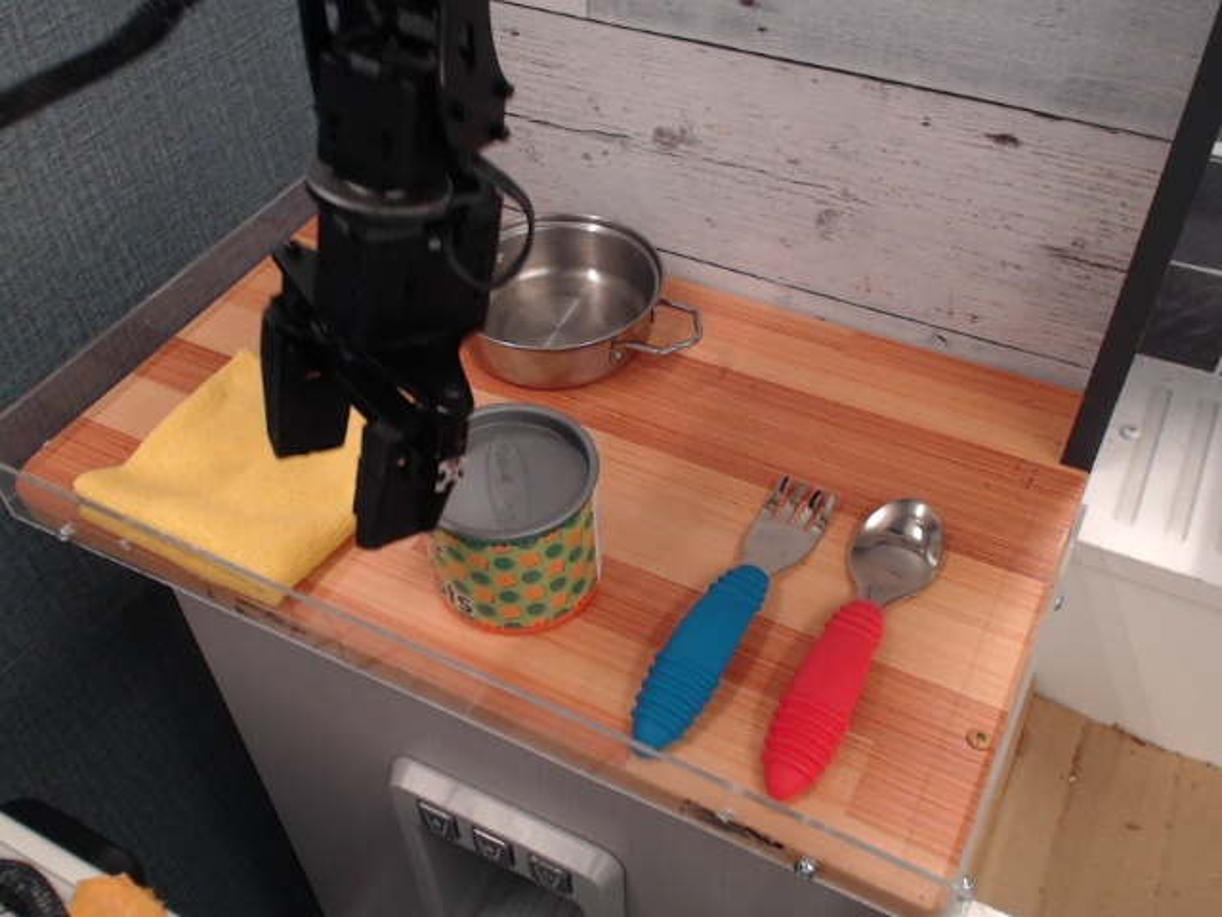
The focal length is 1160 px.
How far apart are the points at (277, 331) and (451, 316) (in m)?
0.059
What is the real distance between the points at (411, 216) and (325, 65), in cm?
4.3
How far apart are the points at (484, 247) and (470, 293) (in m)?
0.015
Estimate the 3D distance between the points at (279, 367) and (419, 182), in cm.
8.9
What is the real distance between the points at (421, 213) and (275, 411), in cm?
10.2
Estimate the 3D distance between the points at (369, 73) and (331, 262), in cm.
5.8
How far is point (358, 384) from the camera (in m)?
0.350
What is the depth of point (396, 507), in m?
0.353
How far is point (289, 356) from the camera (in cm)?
37.0
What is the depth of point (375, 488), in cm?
33.6
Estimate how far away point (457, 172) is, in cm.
33.8
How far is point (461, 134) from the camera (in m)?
0.310
